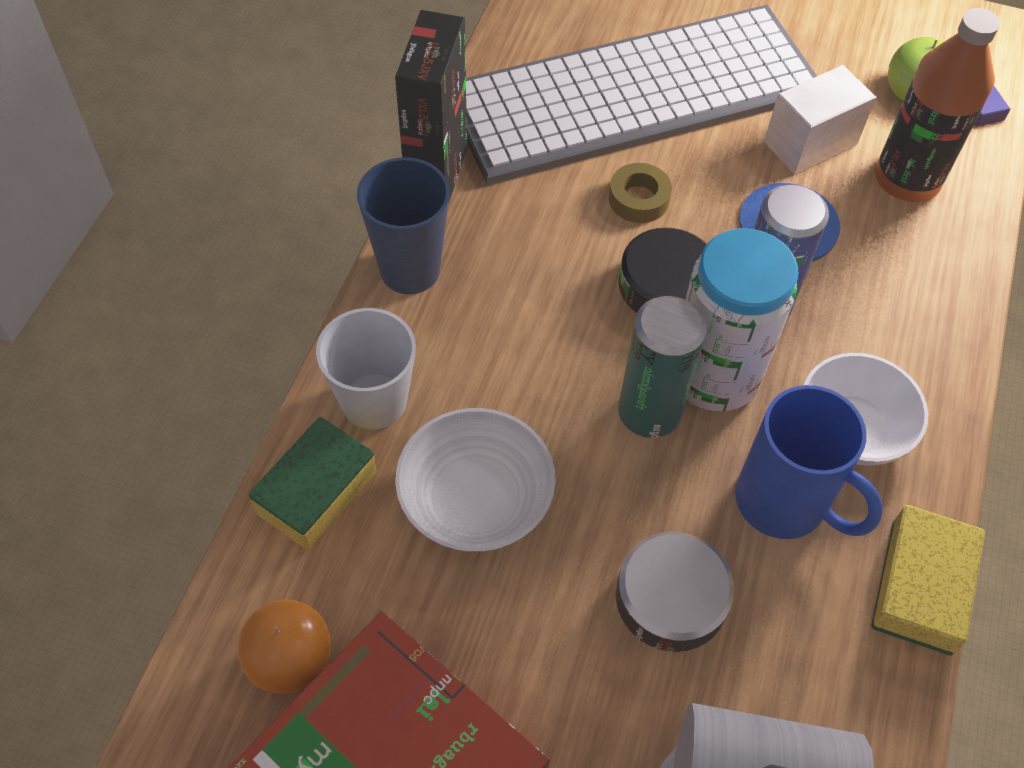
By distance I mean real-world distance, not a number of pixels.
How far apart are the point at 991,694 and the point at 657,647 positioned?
1149 millimetres

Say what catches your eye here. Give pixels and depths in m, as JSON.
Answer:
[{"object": "box", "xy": [434, 93], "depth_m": 0.947}, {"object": "can", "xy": [658, 265], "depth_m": 1.003}]

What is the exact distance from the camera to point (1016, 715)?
175.7 cm

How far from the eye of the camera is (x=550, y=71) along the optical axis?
1148 millimetres

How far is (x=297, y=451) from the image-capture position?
0.902 metres

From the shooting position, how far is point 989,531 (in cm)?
191.5

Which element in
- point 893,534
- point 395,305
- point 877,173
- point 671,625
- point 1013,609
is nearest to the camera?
point 671,625

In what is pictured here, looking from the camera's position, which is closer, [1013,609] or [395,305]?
[395,305]

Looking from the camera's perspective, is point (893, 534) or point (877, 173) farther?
point (877, 173)

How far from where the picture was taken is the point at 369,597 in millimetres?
877

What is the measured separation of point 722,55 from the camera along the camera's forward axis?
1165 millimetres

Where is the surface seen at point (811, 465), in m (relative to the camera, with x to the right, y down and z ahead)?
(0.241, 0.066, 0.930)

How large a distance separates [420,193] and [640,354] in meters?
0.260

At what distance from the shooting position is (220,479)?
1.934 m

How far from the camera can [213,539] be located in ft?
2.948

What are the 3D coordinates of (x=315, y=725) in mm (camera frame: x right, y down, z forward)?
(-132, 229, 776)

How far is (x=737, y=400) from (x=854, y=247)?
22.0 centimetres

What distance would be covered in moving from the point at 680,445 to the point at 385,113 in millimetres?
1598
